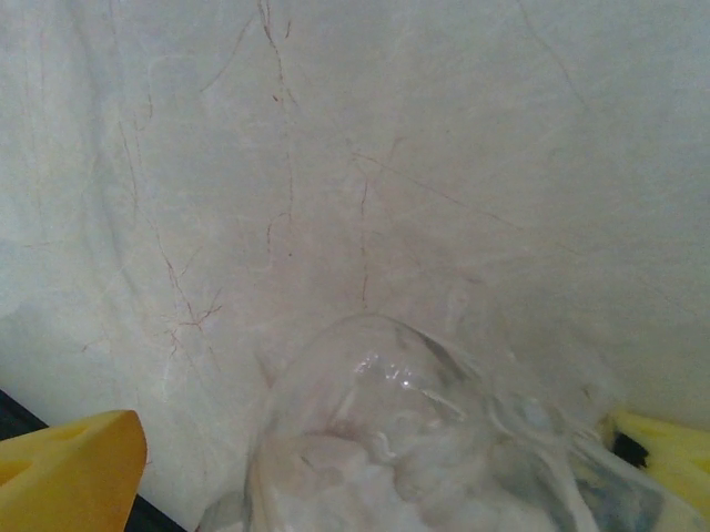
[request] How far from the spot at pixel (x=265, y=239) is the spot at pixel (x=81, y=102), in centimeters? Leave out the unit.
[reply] 6.4
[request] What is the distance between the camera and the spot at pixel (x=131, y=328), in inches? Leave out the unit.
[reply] 5.7
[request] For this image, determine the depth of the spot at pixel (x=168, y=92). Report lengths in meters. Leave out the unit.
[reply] 0.103
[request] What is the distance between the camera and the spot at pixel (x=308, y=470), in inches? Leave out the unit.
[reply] 4.1
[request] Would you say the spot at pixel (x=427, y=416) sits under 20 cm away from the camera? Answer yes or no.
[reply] Yes.
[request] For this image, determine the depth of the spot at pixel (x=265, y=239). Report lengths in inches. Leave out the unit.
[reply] 4.2
